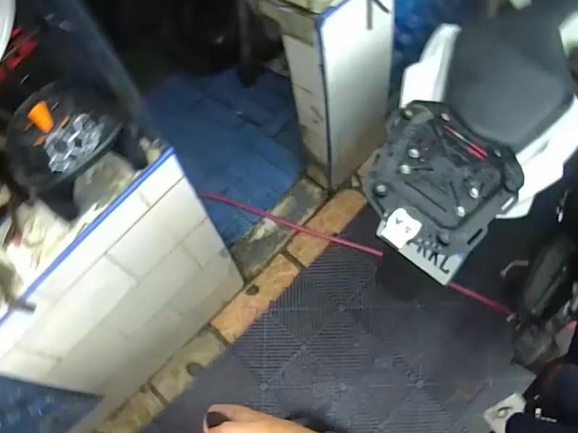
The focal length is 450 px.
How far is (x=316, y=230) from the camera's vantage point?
1751 mm

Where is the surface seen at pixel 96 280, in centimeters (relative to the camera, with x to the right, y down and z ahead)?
(-43.1, 13.9, 92.8)

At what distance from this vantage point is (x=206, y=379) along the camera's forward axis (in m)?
1.551

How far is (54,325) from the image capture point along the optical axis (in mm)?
900

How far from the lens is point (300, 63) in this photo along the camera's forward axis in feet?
4.030

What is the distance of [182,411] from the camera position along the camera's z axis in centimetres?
146.0

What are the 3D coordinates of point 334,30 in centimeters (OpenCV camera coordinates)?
(14.3, -48.6, 110.1)

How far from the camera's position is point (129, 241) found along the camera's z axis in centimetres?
92.9

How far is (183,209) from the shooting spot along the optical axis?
104.2 centimetres

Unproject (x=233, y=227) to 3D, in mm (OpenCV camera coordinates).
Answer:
(-223, 44, 1788)

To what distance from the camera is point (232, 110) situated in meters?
2.061

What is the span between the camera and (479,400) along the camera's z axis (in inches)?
54.69
